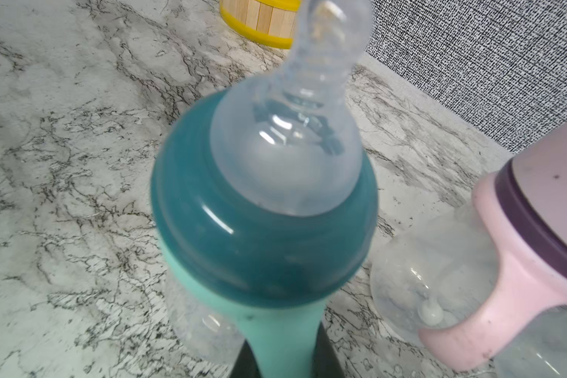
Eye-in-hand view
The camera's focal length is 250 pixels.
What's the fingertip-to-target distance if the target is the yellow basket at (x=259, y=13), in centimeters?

41.1

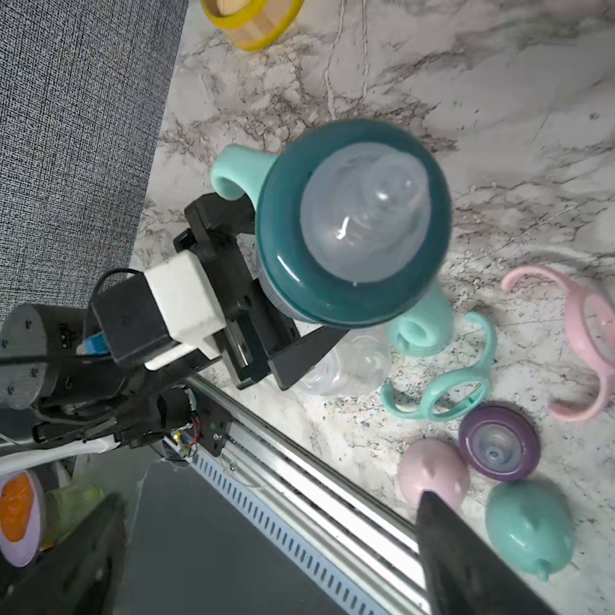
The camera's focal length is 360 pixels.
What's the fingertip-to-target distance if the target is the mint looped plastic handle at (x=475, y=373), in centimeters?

30.6

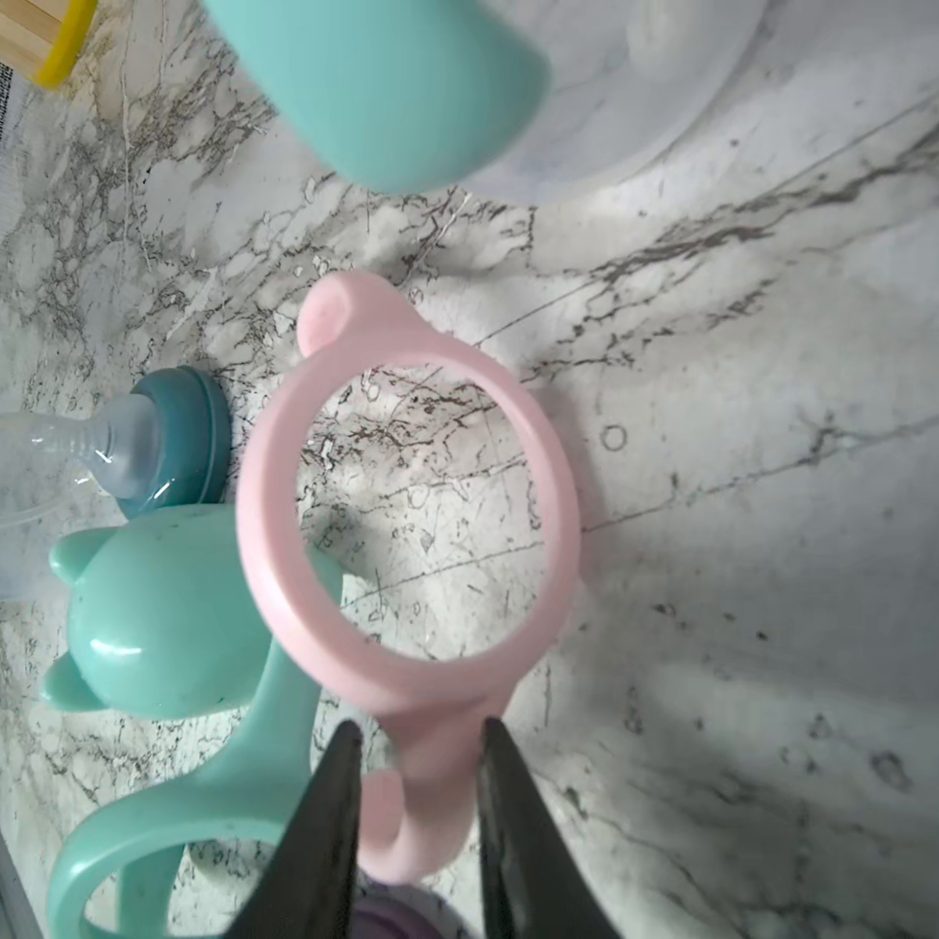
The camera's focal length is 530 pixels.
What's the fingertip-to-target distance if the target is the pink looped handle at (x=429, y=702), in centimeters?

1.9

